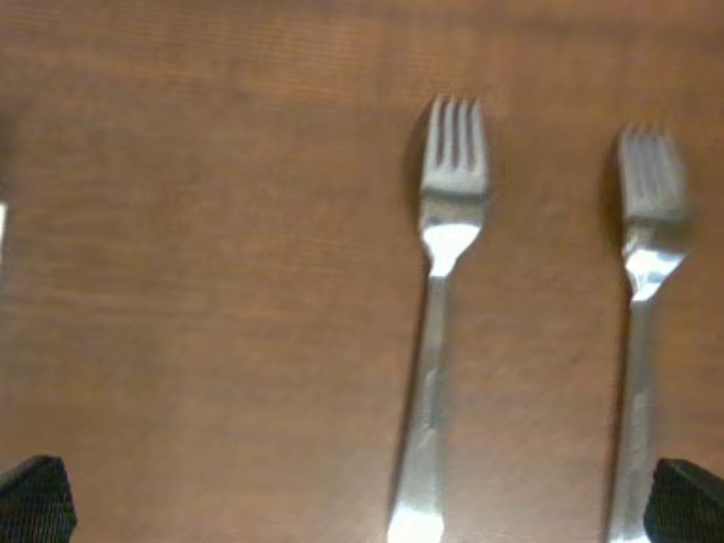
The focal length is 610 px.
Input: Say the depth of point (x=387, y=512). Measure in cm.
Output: around 24.9 centimetres
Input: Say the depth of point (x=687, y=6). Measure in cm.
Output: around 26.8 centimetres
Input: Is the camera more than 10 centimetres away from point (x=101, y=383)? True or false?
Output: true
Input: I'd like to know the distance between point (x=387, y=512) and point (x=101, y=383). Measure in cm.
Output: around 12.7 centimetres
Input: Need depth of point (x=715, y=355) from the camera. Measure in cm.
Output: around 26.2 centimetres
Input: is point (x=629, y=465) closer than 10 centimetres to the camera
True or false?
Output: false
